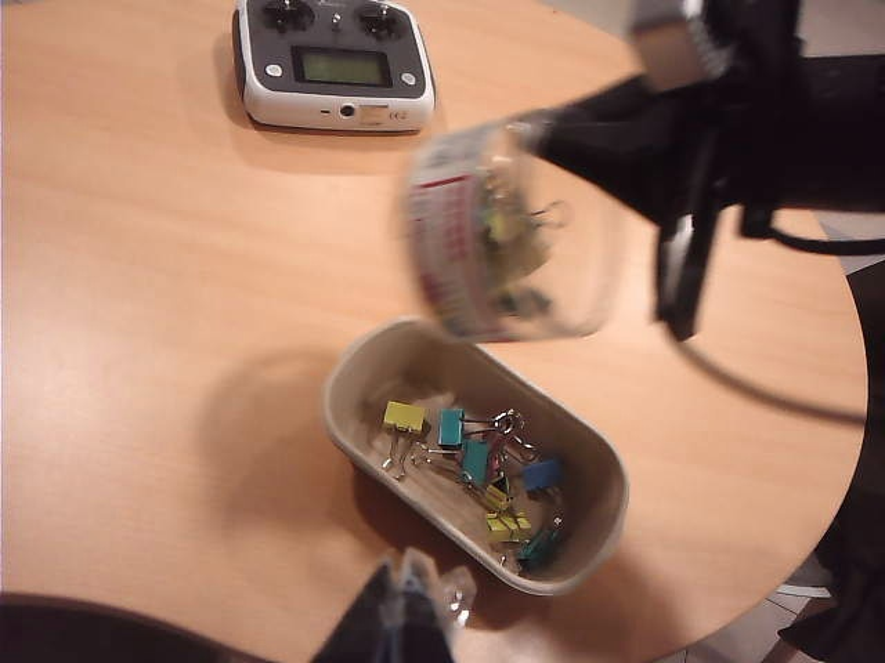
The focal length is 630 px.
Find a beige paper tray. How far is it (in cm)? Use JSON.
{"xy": [404, 362], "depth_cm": 42.1}
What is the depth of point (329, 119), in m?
0.551
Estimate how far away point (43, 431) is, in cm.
36.5
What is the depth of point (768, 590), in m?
0.404
